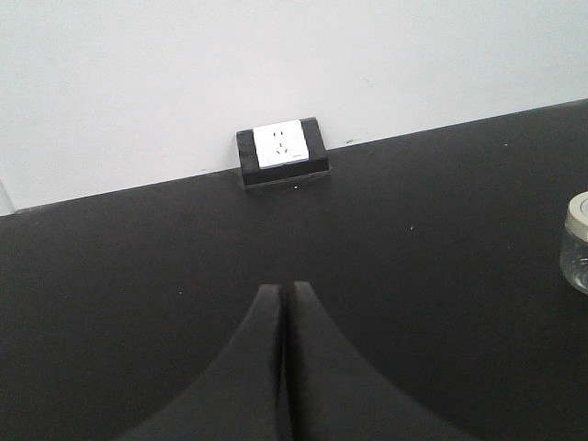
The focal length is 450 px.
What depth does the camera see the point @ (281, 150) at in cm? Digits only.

75.3

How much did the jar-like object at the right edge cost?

The photo can't show what it cost.

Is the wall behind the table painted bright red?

No, it's white or pale grey.

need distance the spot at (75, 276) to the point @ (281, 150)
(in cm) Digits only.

36.3

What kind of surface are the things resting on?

A flat, black surface.

